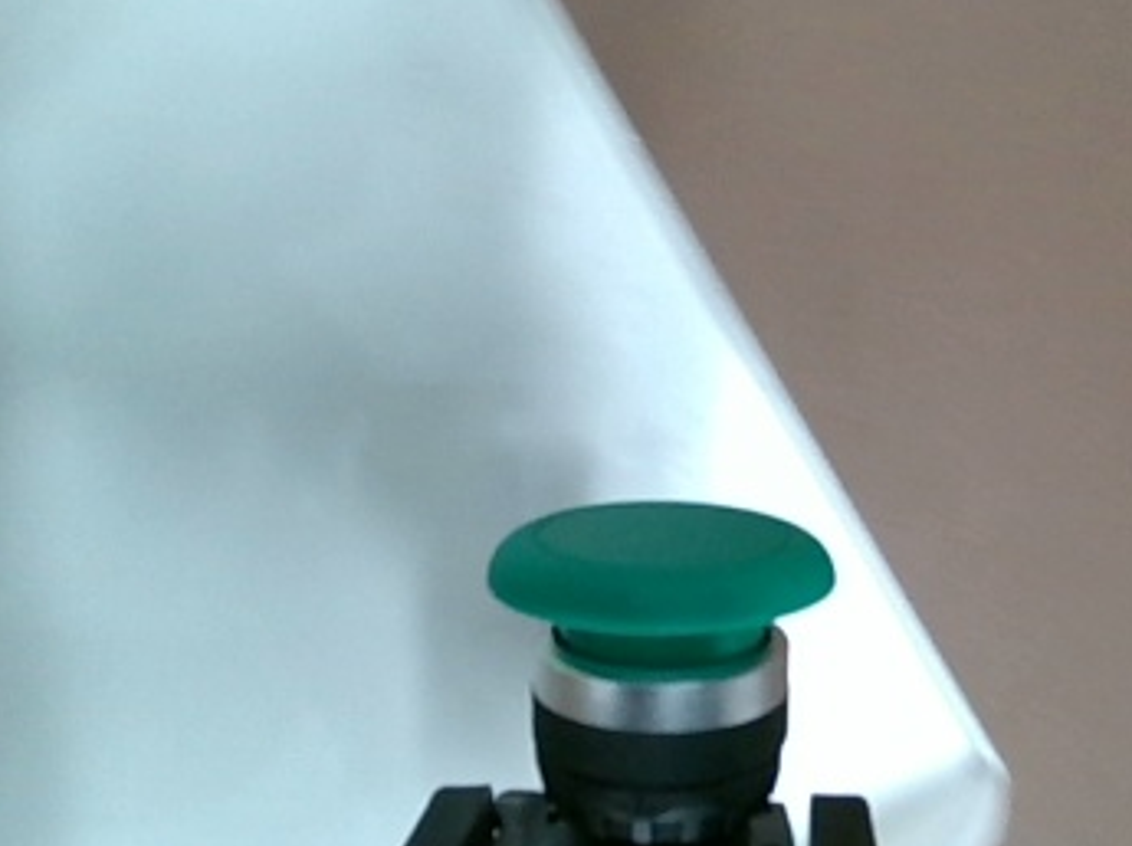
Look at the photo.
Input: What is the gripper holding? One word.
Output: Button
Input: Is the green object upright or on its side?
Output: It is upright, with its wide cap on top.
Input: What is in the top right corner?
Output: It is a plain brown surface.
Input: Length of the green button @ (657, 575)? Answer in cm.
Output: 3.8 centimetres
